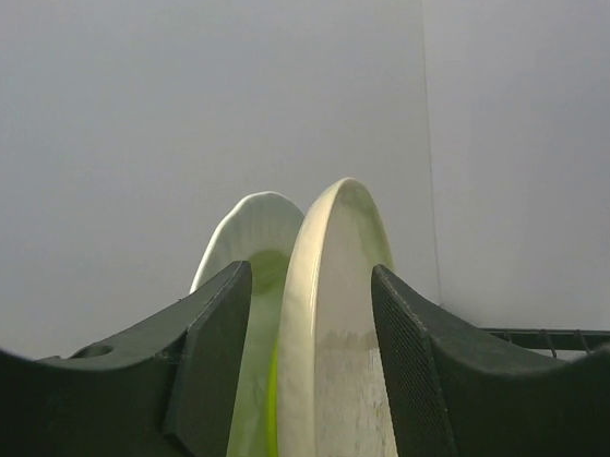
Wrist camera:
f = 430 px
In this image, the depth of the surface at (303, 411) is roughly 132 millimeters.
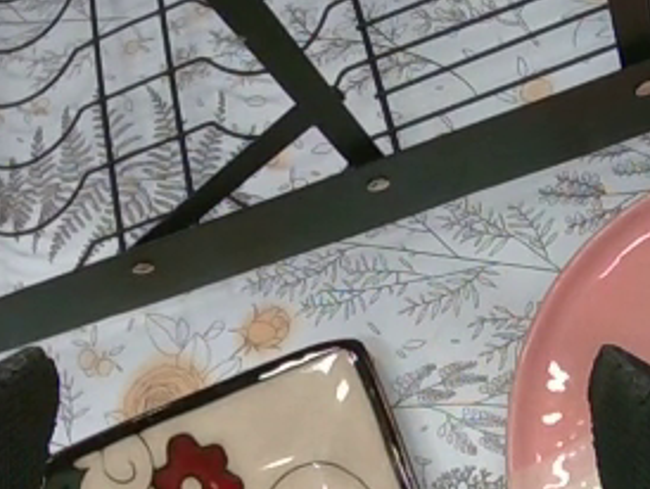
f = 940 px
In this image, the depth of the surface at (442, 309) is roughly 361 millimeters.
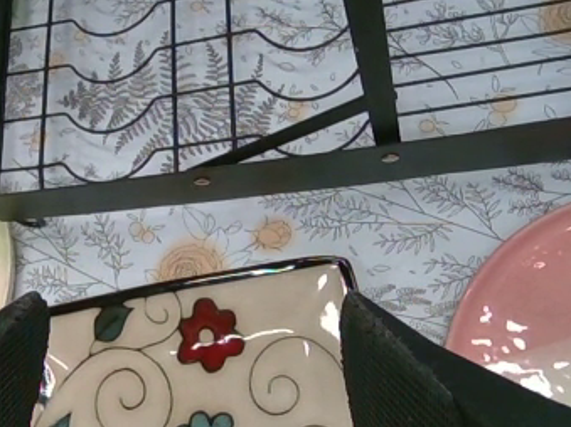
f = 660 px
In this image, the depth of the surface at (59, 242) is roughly 412 millimeters.
